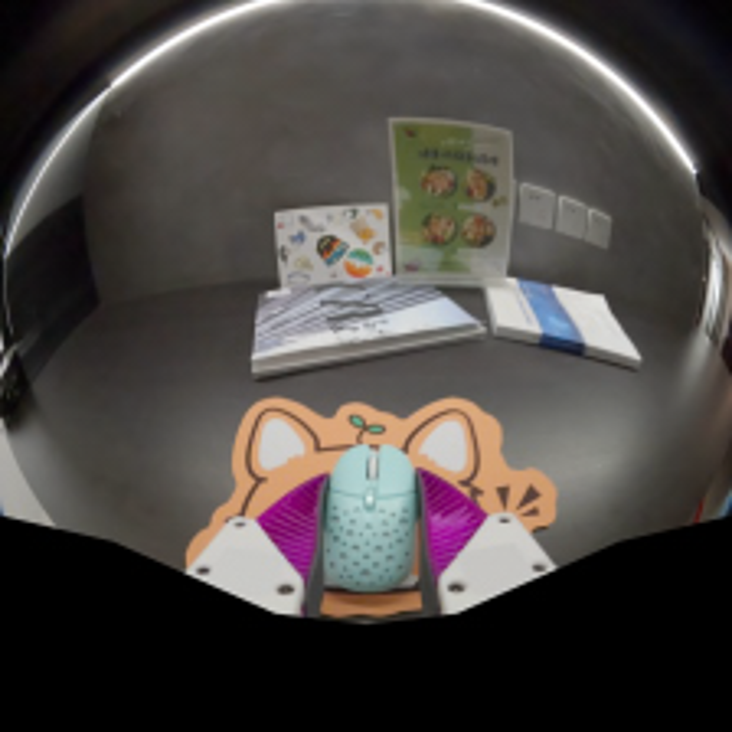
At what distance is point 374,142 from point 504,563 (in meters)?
0.583

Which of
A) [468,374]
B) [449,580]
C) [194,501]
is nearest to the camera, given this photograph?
[449,580]

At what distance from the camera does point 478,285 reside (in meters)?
0.487

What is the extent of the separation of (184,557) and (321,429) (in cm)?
16.8

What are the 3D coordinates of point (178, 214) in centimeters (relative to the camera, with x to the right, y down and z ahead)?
(-42.7, -34.2, 46.9)

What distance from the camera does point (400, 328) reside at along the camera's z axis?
36.8cm

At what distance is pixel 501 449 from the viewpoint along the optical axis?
22.9 centimetres

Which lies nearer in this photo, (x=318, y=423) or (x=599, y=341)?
(x=318, y=423)

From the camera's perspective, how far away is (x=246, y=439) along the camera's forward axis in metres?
0.238

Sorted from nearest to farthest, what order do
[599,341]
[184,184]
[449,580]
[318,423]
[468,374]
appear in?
[449,580] → [318,423] → [468,374] → [599,341] → [184,184]

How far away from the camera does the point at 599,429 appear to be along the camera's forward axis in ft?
0.761

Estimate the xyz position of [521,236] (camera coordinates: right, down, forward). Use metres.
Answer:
(0.327, -0.272, 0.496)

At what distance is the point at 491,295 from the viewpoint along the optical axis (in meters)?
0.440

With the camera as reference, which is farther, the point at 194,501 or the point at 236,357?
the point at 236,357

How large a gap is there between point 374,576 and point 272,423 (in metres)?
0.174

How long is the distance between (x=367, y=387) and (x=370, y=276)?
295mm

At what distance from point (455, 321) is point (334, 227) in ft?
0.926

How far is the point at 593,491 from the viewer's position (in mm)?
175

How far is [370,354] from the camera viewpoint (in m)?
0.338

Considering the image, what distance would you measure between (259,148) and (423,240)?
37.2 centimetres

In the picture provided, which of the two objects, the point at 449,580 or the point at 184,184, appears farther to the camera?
the point at 184,184

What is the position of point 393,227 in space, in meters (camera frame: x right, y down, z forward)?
(0.052, -0.266, 0.505)

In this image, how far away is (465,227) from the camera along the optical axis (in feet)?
1.420
